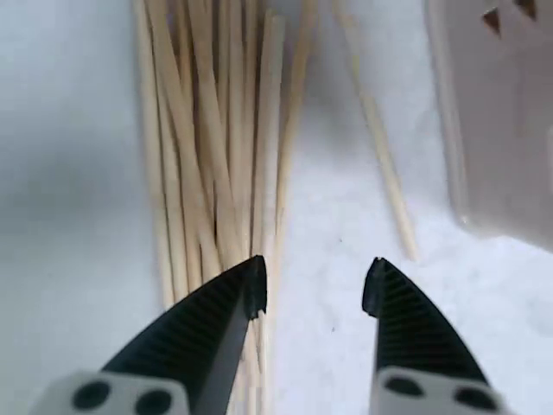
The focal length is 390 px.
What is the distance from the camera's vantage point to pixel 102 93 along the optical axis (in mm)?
151

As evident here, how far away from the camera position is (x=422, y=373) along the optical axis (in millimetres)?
80

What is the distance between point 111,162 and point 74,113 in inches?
0.87

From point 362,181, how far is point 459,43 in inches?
2.58

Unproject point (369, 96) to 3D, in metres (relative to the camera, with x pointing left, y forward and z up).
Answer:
(-0.036, 0.163, 0.046)

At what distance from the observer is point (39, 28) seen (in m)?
0.143

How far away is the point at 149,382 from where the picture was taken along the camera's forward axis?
0.076 m

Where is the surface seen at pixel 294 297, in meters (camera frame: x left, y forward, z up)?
(-0.005, 0.176, -0.041)

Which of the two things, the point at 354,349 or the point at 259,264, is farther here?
the point at 354,349

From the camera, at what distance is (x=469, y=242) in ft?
0.591

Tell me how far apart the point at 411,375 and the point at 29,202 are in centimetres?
15.3

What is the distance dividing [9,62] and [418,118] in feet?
0.532

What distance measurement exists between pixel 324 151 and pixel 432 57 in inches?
2.31

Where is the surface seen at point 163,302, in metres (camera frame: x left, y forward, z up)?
(0.053, 0.171, -0.041)

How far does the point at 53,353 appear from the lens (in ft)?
0.554

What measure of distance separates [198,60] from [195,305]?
0.095 metres

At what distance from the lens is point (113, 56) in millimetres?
149

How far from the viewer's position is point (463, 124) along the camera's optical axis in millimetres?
165

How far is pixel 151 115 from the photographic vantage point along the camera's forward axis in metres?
0.154
